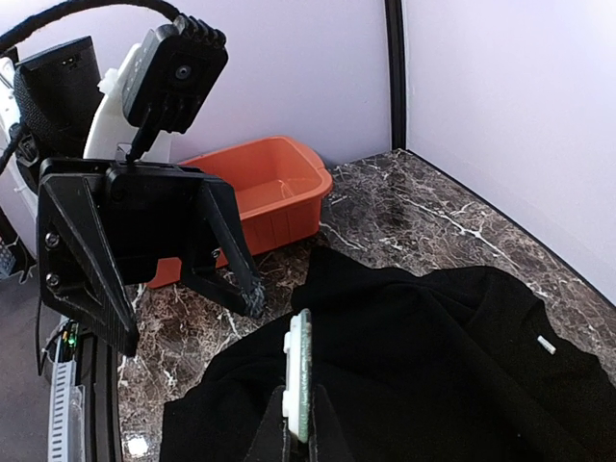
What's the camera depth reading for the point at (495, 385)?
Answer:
Looks like 273 mm.
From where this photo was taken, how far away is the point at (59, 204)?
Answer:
Roughly 106 mm from the viewpoint.
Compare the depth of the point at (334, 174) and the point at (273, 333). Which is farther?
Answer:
The point at (334, 174) is further.
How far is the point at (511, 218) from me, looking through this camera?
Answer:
I'd say 551 mm.
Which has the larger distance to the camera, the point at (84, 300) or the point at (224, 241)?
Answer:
It would be the point at (224, 241).
